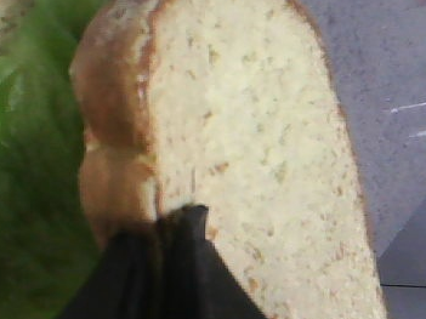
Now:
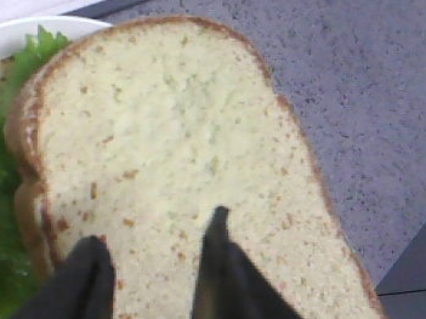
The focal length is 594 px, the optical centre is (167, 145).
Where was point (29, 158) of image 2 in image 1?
moved
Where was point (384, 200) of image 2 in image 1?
hidden
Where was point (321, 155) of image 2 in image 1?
hidden
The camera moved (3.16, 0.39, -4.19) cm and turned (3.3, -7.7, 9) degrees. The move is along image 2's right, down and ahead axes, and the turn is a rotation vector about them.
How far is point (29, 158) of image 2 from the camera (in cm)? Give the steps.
Match in image 1: it moved, so can't triangulate
Estimated depth ≈ 17.4 cm
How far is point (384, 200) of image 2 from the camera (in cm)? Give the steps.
Match in image 1: hidden, so can't triangulate
Estimated depth ≈ 37.4 cm
